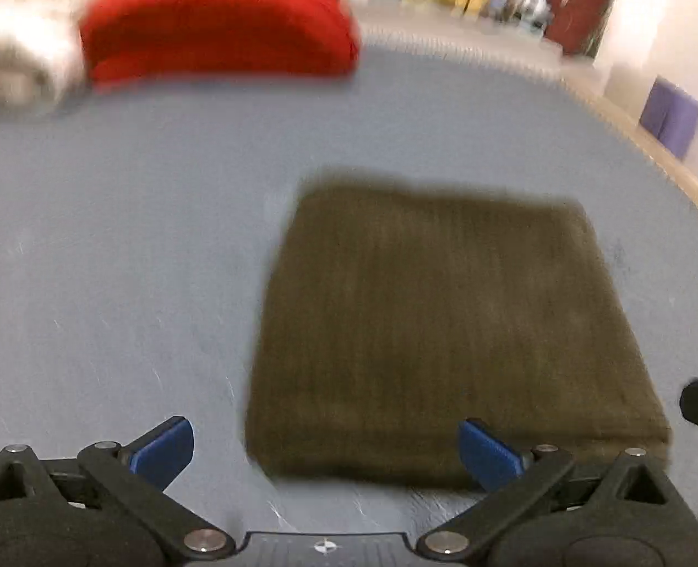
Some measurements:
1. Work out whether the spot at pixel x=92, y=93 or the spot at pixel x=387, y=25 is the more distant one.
The spot at pixel x=387, y=25.
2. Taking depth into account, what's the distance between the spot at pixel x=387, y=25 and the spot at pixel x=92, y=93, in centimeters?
96.1 cm.
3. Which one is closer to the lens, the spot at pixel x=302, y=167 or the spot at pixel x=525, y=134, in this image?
The spot at pixel x=302, y=167.
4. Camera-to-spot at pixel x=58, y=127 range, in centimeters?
62.7 cm.
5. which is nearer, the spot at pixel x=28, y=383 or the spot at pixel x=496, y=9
The spot at pixel x=28, y=383.
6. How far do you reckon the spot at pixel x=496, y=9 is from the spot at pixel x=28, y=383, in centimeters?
174.9 cm.
